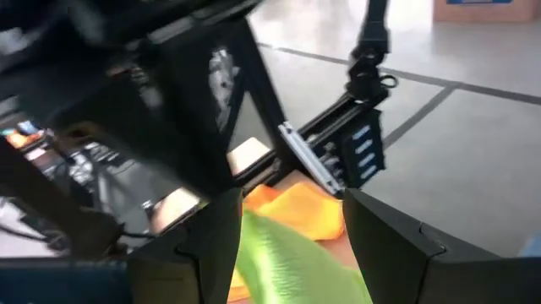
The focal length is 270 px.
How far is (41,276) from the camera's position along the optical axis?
3.4 cm

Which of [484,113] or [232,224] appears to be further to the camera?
[484,113]

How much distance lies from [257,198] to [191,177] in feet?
1.243

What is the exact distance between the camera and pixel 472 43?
218.9 centimetres

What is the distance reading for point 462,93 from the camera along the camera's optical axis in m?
1.805

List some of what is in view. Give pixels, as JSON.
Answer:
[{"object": "green towel", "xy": [287, 263]}]

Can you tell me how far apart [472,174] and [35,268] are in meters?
1.662

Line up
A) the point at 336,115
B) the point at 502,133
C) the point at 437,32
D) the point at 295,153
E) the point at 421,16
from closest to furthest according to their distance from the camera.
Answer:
1. the point at 295,153
2. the point at 336,115
3. the point at 502,133
4. the point at 437,32
5. the point at 421,16

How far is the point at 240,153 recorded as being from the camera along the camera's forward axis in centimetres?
67.9

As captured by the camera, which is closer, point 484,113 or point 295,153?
point 295,153

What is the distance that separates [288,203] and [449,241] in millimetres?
402

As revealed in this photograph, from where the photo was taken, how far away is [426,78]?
6.768 feet

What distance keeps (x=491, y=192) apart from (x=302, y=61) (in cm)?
235.2

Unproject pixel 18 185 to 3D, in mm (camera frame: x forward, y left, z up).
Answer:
(360, 338, -41)

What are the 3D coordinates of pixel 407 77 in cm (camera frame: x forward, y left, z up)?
(217.1, -107.2, 61.7)

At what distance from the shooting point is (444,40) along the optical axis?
237.4 cm

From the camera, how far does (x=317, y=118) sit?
0.638 metres

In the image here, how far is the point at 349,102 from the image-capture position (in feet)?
2.108
